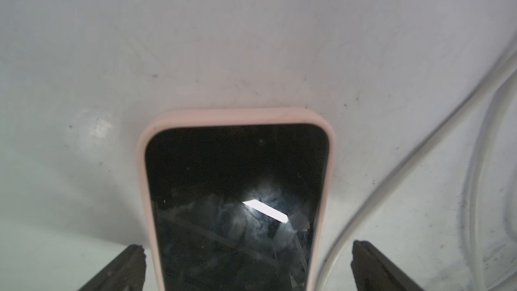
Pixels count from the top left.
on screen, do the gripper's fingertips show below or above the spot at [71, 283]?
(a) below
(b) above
b
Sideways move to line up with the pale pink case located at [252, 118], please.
0.4 cm to the right
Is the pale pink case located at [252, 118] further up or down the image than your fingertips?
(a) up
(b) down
a
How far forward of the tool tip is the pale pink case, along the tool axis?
1.2 cm
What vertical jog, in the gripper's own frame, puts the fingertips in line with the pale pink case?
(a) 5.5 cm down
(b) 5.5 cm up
b
